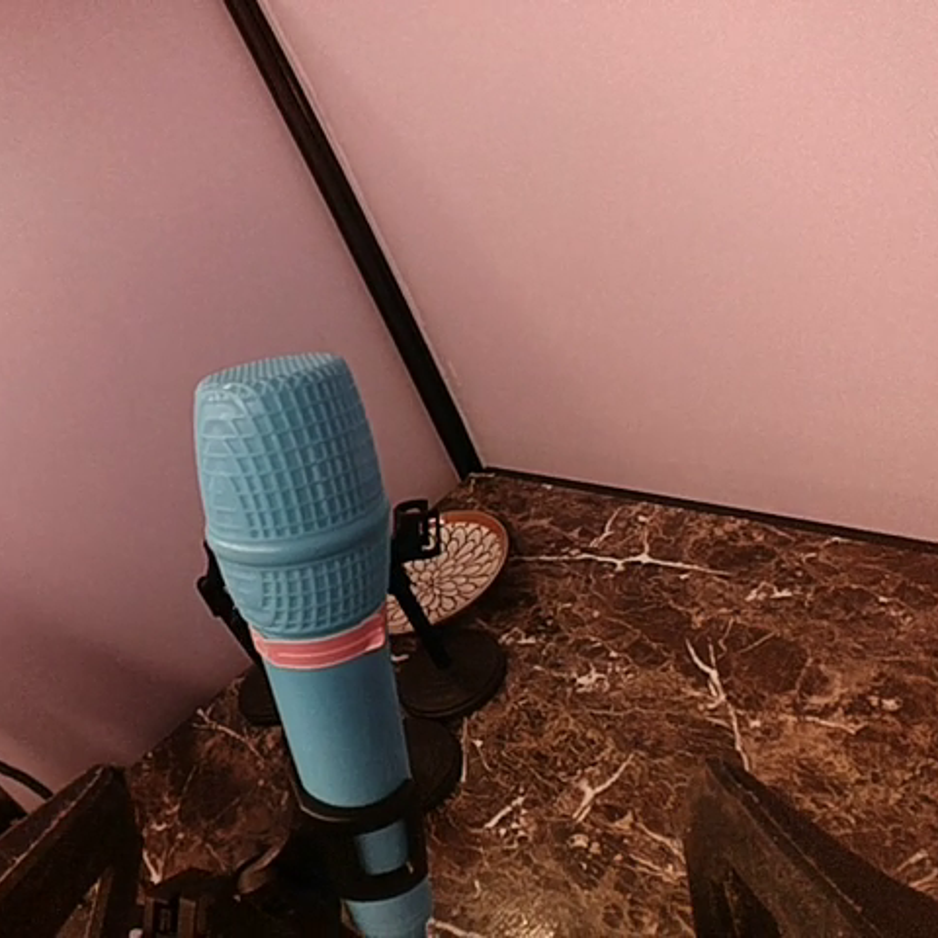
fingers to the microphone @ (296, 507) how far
The gap is 70 mm.

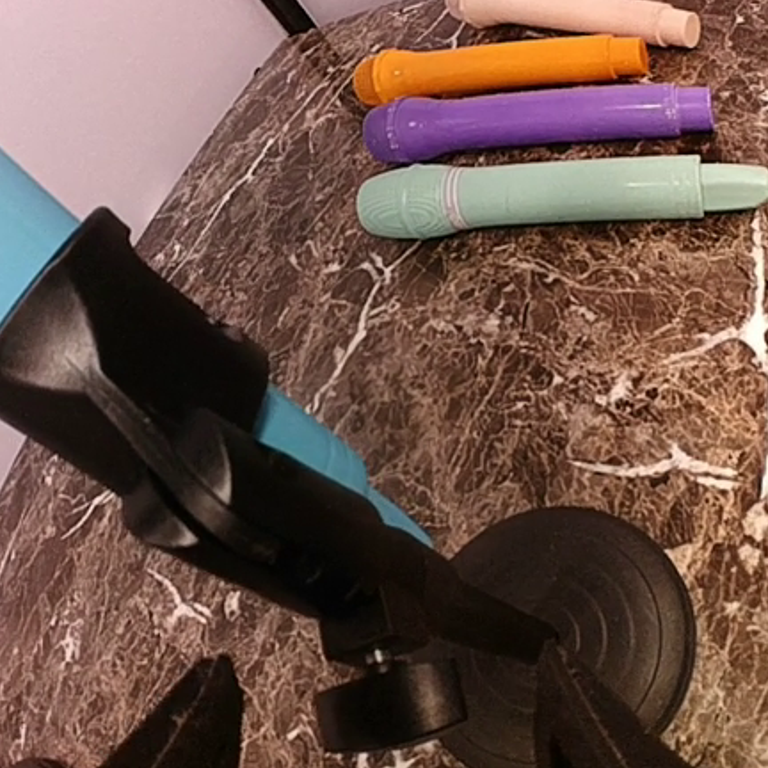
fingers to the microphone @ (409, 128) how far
The gap is 354 mm.

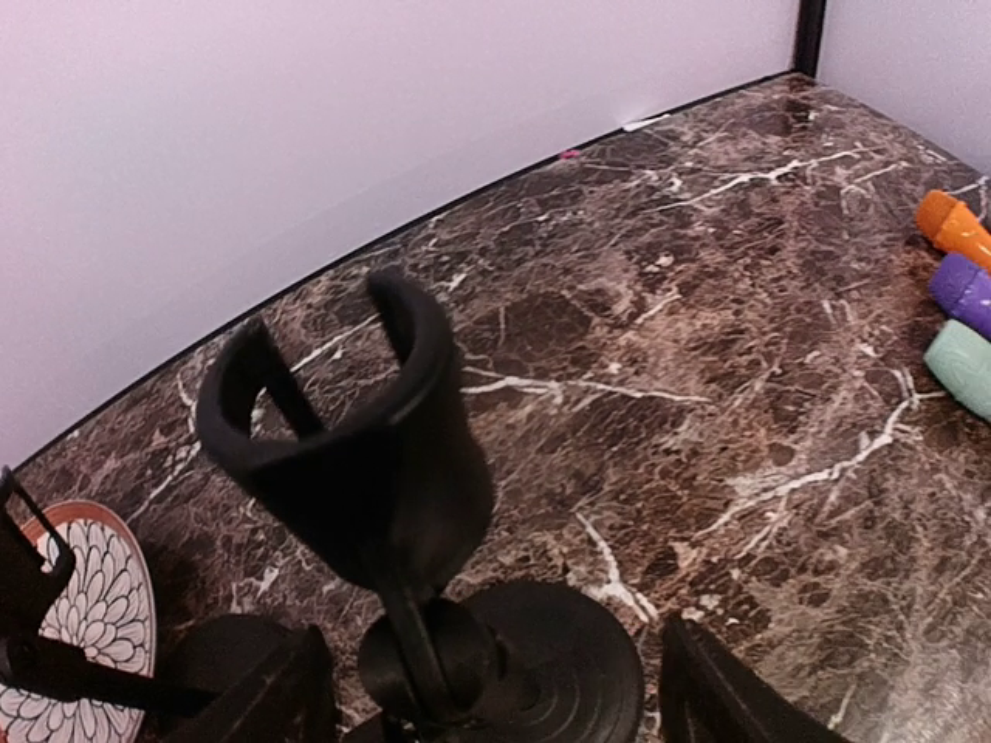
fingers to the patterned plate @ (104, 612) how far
The gap is 325 mm.

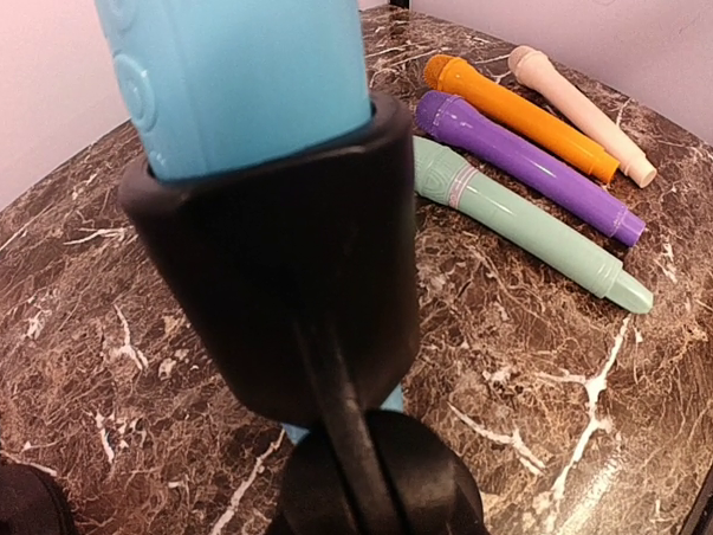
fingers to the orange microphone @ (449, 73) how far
The gap is 402 mm.

